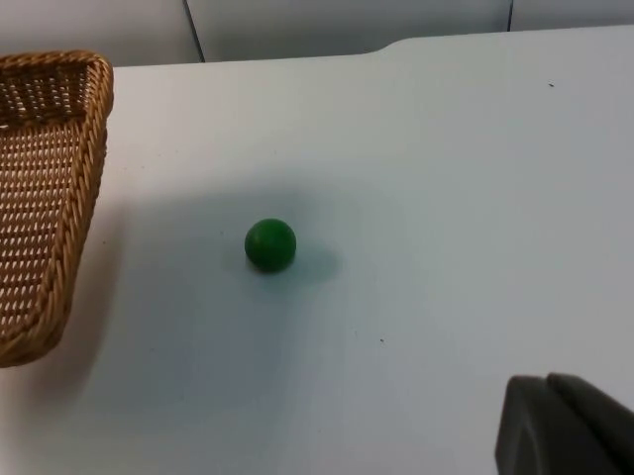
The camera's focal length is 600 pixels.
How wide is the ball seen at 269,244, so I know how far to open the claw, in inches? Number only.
1.7

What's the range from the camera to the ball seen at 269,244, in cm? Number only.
50.0

